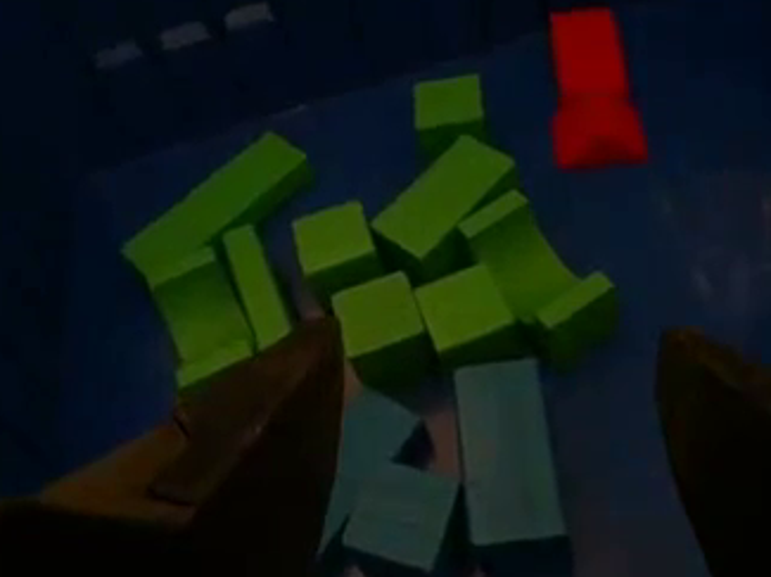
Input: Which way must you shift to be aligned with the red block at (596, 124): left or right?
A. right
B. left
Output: A.
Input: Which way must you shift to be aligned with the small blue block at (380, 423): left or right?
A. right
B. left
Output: B.
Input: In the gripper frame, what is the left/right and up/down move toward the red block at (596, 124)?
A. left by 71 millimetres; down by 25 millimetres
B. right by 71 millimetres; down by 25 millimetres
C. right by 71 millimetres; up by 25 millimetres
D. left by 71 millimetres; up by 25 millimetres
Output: B.
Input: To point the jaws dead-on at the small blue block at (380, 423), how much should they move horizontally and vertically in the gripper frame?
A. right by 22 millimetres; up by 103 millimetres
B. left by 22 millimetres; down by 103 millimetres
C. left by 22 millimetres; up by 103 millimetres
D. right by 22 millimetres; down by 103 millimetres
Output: B.
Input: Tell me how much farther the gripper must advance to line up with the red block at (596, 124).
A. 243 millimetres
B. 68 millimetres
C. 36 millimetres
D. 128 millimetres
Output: A.
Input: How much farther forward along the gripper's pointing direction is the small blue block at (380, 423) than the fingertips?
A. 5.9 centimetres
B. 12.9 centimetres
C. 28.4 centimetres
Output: B.
